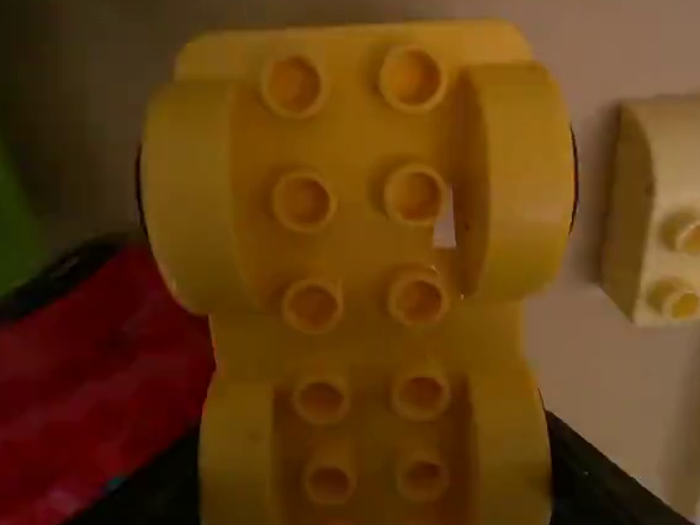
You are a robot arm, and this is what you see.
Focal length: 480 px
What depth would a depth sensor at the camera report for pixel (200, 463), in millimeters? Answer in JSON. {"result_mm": 70}
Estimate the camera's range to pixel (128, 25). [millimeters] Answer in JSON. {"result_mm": 101}
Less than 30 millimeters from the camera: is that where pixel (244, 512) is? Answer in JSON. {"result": false}
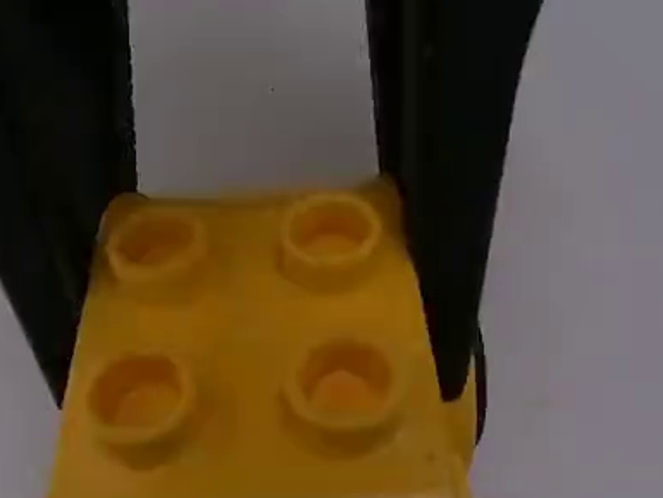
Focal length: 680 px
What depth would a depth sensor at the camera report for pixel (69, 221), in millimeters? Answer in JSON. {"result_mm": 70}
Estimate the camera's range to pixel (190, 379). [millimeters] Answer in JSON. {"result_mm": 59}
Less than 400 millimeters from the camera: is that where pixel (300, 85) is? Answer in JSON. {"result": true}
